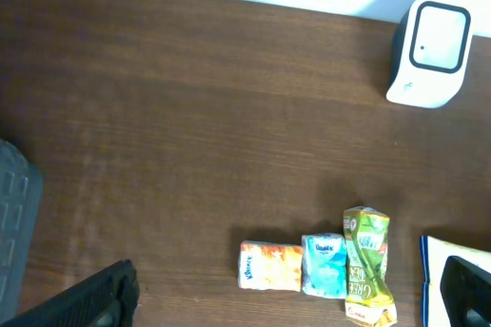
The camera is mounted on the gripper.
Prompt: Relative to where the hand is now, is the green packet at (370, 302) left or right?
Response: Right

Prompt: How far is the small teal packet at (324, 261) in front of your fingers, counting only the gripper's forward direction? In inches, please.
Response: About 8.2 in

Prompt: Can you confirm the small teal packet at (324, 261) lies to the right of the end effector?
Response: Yes

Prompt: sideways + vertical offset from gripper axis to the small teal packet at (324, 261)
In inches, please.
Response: 1.5 in right, 7.5 in down

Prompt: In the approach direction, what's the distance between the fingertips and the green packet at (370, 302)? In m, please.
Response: About 0.174 m

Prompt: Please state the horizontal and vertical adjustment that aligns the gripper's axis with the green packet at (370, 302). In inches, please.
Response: 3.5 in right, 8.6 in down

